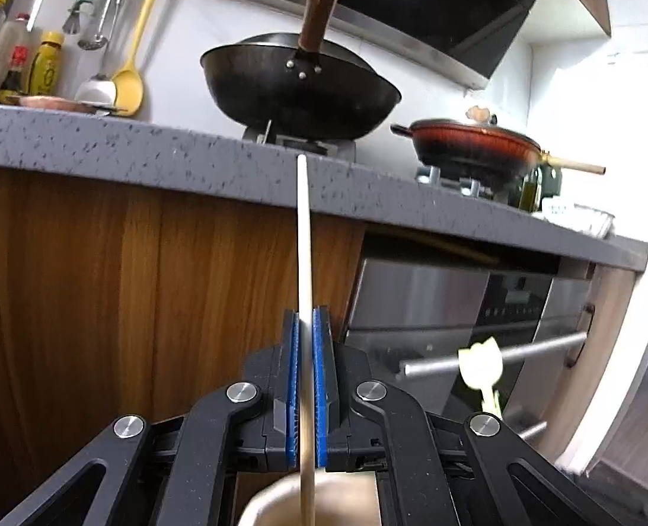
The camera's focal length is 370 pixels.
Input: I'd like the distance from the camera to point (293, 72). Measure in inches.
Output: 17.4 inches
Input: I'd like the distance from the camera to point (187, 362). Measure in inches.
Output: 12.0 inches
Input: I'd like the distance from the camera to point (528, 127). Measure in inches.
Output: 47.4 inches
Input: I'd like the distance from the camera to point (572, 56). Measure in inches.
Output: 38.1 inches
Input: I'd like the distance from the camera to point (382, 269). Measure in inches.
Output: 14.3 inches
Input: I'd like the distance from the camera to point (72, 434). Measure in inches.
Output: 10.7 inches
